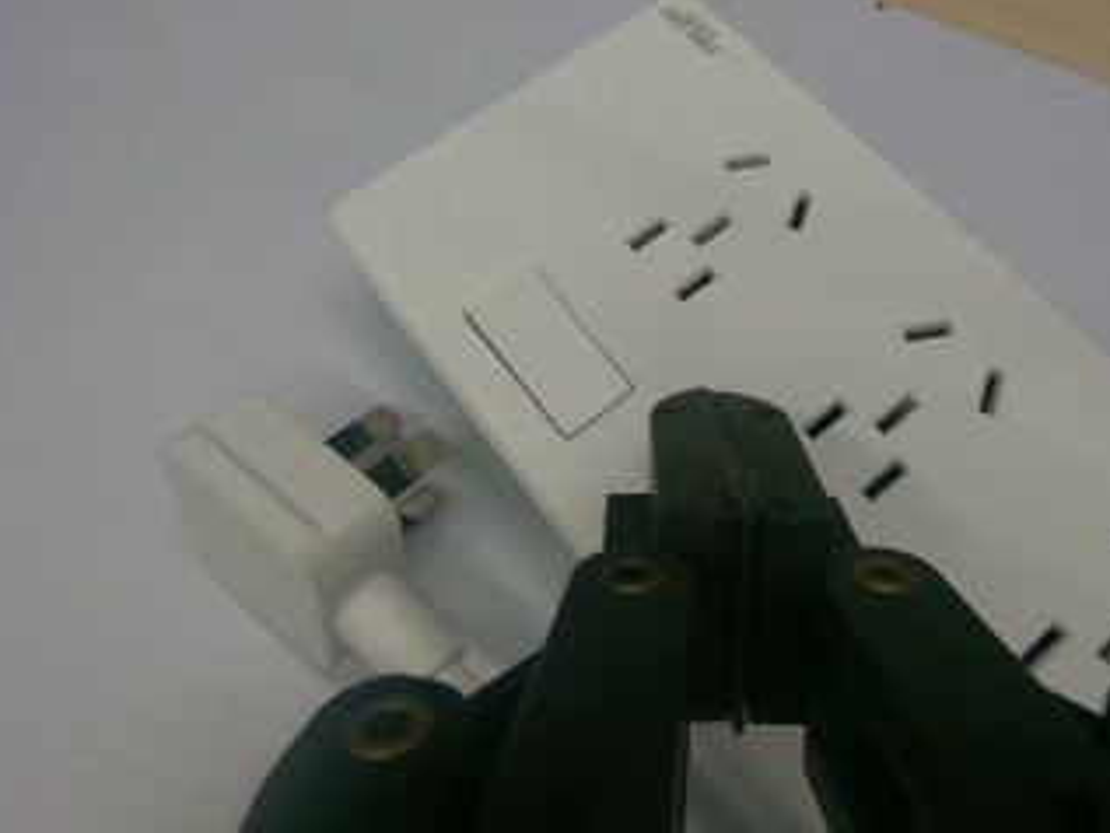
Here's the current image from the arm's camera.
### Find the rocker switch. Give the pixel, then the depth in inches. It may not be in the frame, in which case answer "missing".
(547,351), 4.9 in

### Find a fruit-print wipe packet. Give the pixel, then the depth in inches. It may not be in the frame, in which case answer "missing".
missing

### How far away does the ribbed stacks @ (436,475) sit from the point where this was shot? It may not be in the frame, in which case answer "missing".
missing

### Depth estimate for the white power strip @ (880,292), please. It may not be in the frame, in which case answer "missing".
4.9 in.

